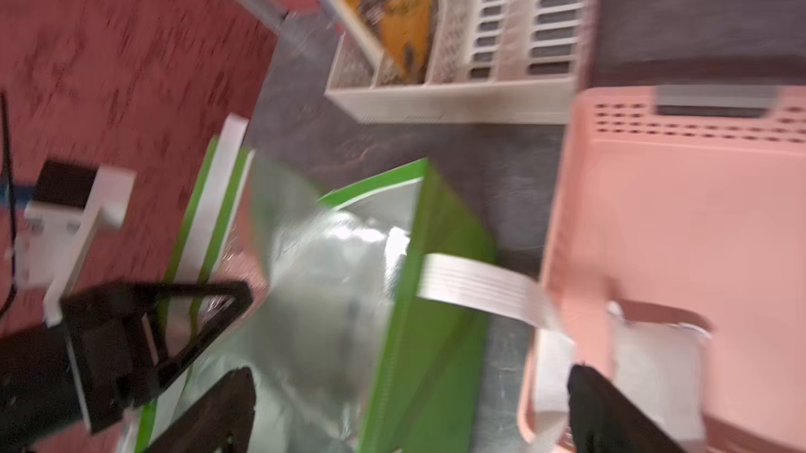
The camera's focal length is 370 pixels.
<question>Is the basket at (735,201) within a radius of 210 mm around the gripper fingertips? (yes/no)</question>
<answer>no</answer>
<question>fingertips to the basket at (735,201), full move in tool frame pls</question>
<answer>right: 302 mm, down: 77 mm, forward: 234 mm</answer>
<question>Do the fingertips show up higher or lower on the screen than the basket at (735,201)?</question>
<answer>lower</answer>
